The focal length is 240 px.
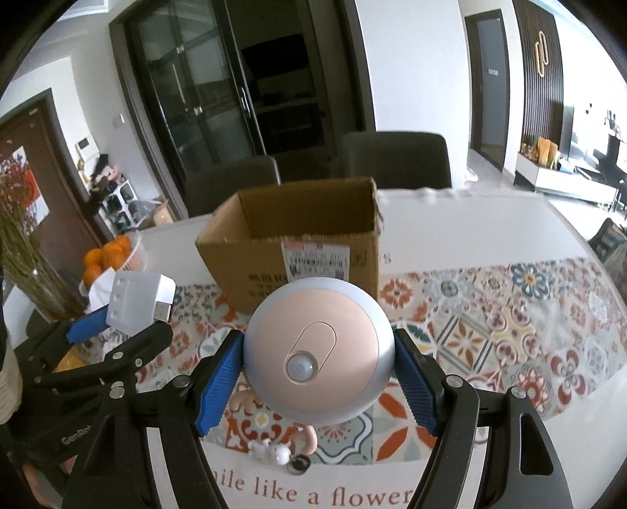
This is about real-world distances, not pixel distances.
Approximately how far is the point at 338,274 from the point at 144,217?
72.39 inches

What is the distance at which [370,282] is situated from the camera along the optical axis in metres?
0.28

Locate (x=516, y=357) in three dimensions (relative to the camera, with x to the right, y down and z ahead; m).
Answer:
(0.285, 0.125, 0.239)

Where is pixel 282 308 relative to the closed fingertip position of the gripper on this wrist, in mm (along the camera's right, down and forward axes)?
(-16, -20, -28)

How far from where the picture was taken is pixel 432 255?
0.41 m

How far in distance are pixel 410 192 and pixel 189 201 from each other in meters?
0.72

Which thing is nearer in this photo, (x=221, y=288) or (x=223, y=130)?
(x=221, y=288)

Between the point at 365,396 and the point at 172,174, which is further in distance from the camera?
the point at 172,174

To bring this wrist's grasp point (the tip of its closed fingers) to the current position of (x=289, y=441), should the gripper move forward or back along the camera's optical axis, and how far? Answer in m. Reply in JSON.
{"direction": "forward", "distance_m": 0.108}

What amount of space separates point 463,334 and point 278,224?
35.1cm

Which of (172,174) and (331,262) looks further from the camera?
(172,174)

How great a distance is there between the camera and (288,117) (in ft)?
6.37

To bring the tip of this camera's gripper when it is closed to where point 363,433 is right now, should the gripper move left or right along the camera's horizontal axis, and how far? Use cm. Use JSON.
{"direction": "right", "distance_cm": 5.3}

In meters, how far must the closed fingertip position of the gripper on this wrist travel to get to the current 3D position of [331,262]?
0.14

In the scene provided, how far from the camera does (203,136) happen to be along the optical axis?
1349 mm

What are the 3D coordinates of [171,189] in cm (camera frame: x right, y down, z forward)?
(-113.4, -62.4, 155.9)

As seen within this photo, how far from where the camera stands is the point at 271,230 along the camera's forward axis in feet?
1.42

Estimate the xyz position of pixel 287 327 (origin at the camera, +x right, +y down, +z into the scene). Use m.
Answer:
(-0.012, 0.024, 0.097)

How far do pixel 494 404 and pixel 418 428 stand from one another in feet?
0.71

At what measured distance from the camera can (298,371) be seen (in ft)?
0.29

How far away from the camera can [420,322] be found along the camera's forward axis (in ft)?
1.05

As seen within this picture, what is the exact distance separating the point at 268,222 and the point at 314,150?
2.10 metres

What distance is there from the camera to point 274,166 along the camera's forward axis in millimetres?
651

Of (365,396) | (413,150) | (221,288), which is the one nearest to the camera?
(365,396)

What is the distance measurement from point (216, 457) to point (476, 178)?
2148 mm

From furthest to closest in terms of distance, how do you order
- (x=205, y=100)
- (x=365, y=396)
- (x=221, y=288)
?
(x=205, y=100), (x=221, y=288), (x=365, y=396)

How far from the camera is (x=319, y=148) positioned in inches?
85.78
